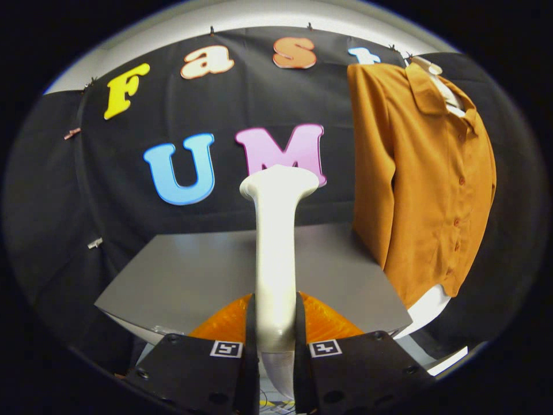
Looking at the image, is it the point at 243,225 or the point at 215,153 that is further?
the point at 243,225

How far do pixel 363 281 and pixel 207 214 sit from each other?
696 mm

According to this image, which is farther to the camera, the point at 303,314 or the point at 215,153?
the point at 215,153

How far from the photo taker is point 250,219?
0.820 meters

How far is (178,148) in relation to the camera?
0.660 metres

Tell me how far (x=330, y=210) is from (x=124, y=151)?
100.2cm

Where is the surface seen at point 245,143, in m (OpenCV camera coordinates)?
(-0.121, -0.293, 0.702)

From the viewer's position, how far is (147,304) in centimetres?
21.7

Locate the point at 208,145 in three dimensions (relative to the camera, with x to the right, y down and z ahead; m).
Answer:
(-0.271, -0.285, 0.682)

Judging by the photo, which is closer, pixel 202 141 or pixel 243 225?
pixel 202 141

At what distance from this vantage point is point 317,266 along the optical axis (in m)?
0.299

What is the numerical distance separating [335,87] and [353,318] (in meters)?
0.928

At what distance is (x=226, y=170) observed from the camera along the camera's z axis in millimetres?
731

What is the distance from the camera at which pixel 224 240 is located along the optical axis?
0.412 meters

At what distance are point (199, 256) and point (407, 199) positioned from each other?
1.314 feet

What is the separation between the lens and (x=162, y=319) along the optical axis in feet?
0.628

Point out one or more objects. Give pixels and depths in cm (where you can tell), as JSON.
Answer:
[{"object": "grey table", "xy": [181, 276], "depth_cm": 29.3}, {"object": "white hanger", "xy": [450, 96]}, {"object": "garment steamer", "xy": [276, 242], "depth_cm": 14.7}, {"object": "orange-brown shirt", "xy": [423, 184], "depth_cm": 23.2}, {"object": "dark booth wall", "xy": [48, 196]}]

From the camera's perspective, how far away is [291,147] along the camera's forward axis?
727 millimetres
